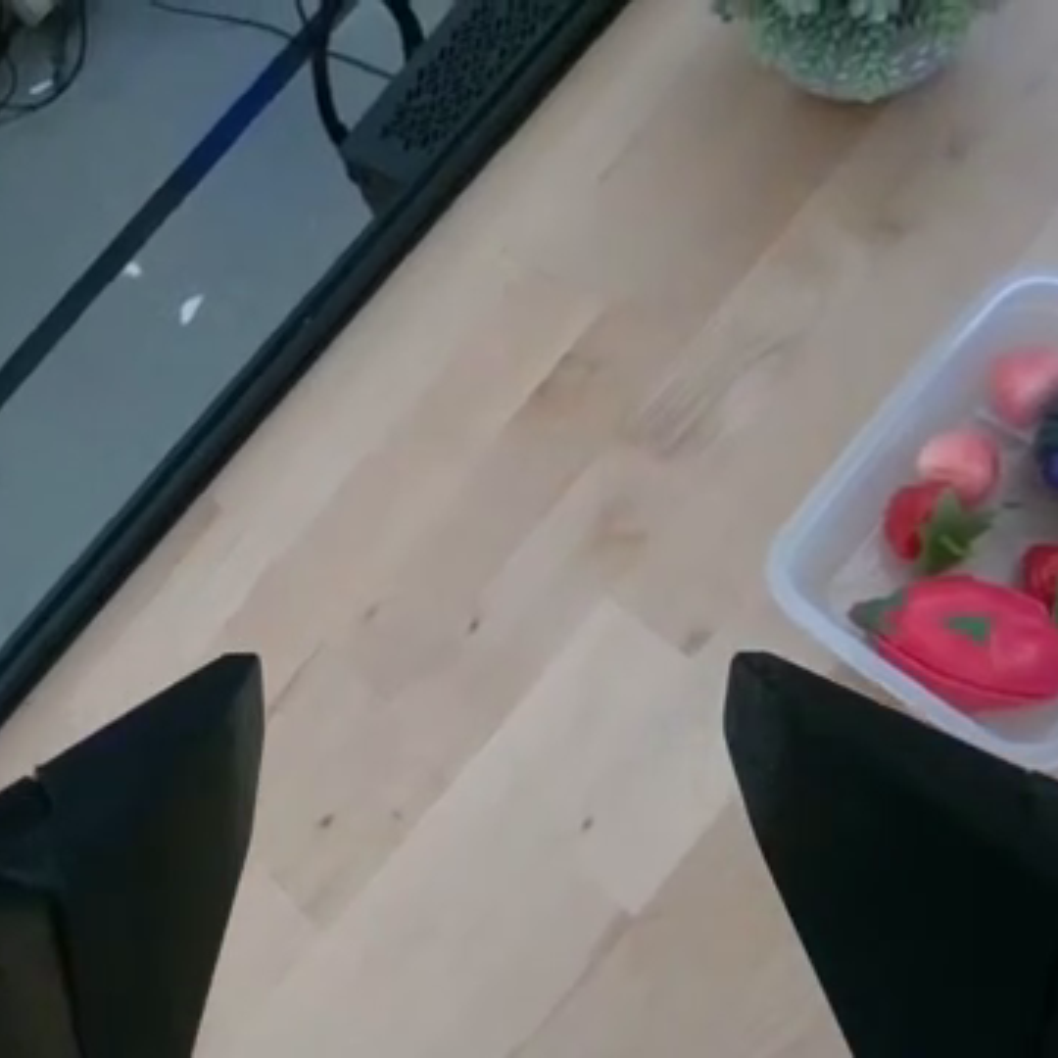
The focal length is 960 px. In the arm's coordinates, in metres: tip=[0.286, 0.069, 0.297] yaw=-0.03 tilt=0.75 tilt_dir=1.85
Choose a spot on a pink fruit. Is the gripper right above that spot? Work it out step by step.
Pink fruit: at (959, 454)
Spot straight below the gripper: (654, 841)
Error right in the picture ≈ 0.132 m
Error up in the picture ≈ 0.141 m
Picture right, in the arm's axes = (cos(yaw), sin(yaw)) = (cos(-0.03), sin(-0.03)) = (1.000, -0.030)
Picture up, in the arm's axes = (-sin(yaw), cos(yaw)) = (0.030, 1.000)
Move = error right × picture right + error up × picture up = 0.132 × (1.000, -0.030) + 0.141 × (0.030, 1.000) = (0.136, 0.137) m
Target = tip + move = (0.286, 0.069) + (0.136, 0.137) = (0.422, 0.206) m
Distance to move = √(0.136² + 0.137²) = 0.193 m
Lined up (within 0.02 m)? 0.193 ≥ 0.02, so no
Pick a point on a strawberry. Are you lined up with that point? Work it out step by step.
Strawberry: at (933, 524)
Spot straight below the gripper: (654, 841)
Error right in the picture ≈ 0.116 m
Error up in the picture ≈ 0.111 m
Picture right, in the arm's axes = (cos(yaw), sin(yaw)) = (cos(-0.03), sin(-0.03)) = (1.000, -0.030)
Picture up, in the arm's axes = (-sin(yaw), cos(yaw)) = (0.030, 1.000)
Move = error right × picture right + error up × picture up = 0.116 × (1.000, -0.030) + 0.111 × (0.030, 1.000) = (0.119, 0.108) m
Target = tip + move = (0.286, 0.069) + (0.119, 0.108) = (0.405, 0.177) m
Distance to move = √(0.119² + 0.108²) = 0.161 m
Lined up (within 0.02 m)? 0.161 ≥ 0.02, so no
